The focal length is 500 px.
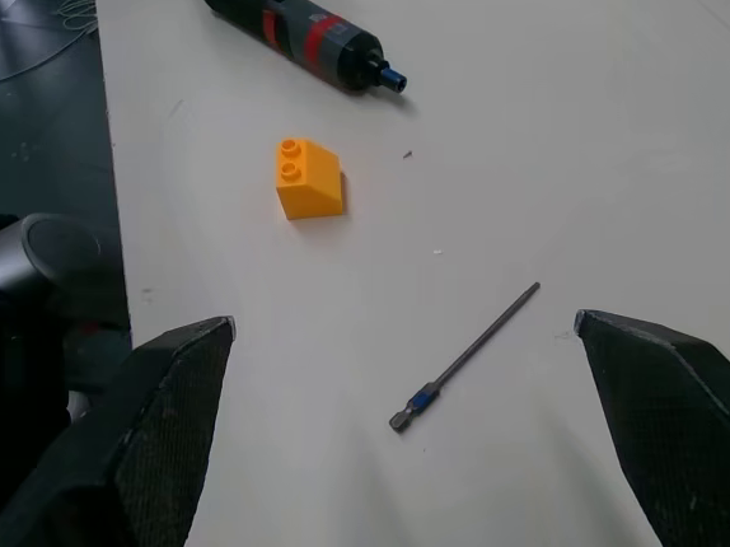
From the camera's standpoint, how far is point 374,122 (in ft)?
0.964

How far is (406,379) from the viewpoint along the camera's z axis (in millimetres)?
218

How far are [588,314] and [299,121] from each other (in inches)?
9.24

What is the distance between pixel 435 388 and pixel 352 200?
11.1 centimetres

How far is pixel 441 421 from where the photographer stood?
0.681 ft

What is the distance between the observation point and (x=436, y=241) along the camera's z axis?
25.3 cm

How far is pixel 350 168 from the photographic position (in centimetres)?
27.9

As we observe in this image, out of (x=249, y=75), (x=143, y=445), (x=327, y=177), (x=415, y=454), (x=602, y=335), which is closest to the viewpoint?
(x=143, y=445)

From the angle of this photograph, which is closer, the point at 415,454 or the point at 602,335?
the point at 602,335

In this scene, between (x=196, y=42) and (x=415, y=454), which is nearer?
(x=415, y=454)

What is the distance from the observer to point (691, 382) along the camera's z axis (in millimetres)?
70

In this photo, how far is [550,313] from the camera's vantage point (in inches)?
9.00

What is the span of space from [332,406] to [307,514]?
44mm

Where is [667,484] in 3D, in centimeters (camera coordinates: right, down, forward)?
(4.5, 3.1, 7.3)

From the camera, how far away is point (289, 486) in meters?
0.198

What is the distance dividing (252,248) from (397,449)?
0.123 m

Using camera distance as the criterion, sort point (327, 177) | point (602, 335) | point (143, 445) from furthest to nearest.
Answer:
point (327, 177) → point (602, 335) → point (143, 445)

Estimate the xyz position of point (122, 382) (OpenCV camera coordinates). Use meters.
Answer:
(-0.034, 0.015, 0.069)

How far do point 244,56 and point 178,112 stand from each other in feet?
0.195

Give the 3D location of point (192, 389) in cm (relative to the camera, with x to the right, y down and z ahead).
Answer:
(-2.7, 1.8, 7.8)

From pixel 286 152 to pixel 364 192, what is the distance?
1.85 inches

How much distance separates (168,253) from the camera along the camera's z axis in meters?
0.260

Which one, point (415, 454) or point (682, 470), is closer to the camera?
point (682, 470)
